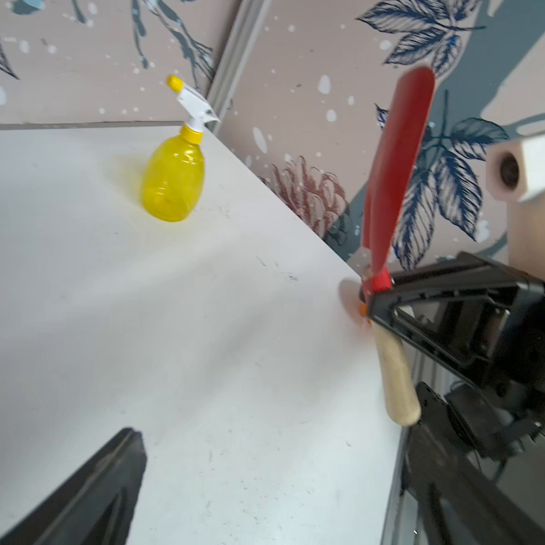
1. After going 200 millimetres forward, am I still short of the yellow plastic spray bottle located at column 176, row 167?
yes
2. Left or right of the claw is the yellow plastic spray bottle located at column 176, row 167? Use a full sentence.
Relative to the gripper, the yellow plastic spray bottle located at column 176, row 167 is on the left.
